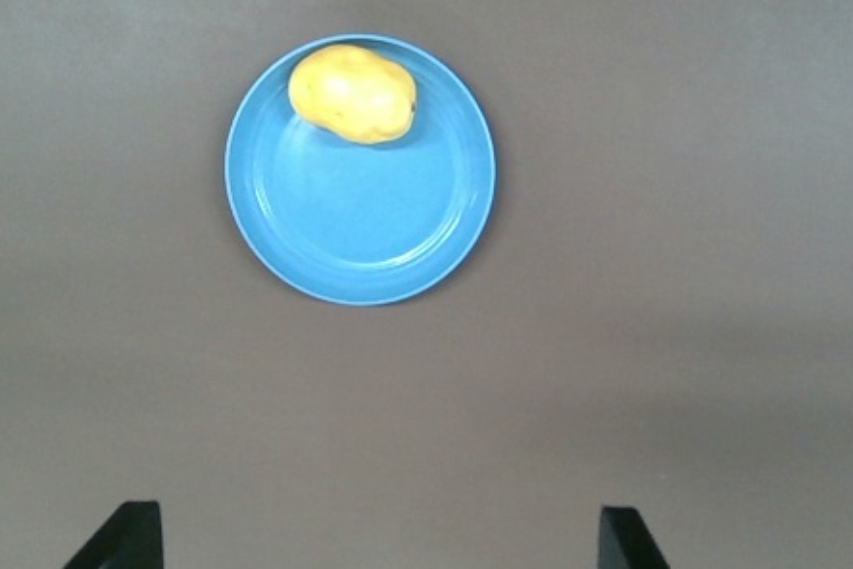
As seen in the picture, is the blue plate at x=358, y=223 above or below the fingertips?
above
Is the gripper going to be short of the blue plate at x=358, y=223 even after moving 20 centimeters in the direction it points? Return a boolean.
true
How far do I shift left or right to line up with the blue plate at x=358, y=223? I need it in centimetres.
left: 4.6 centimeters
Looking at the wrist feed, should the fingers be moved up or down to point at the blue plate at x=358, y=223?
up
